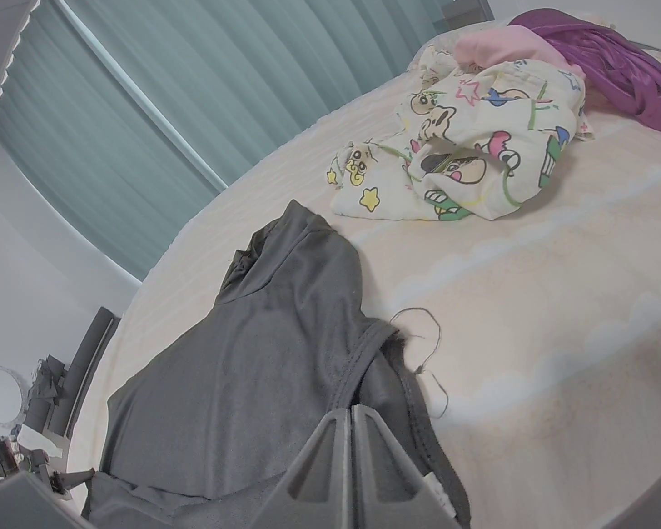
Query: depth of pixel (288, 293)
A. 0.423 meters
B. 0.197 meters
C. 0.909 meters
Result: B
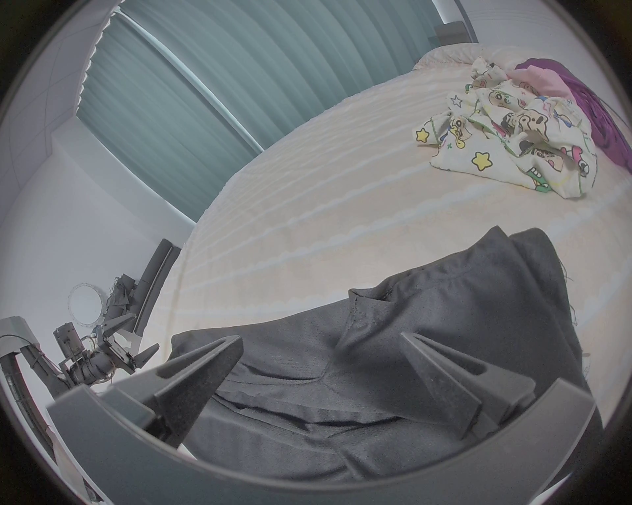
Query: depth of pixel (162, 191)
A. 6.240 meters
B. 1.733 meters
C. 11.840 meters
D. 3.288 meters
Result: B
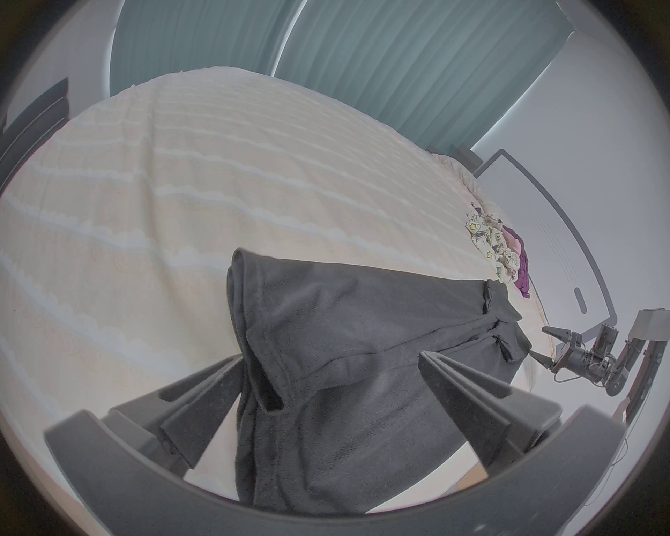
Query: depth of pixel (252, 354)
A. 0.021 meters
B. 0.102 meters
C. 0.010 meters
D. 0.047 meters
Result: B
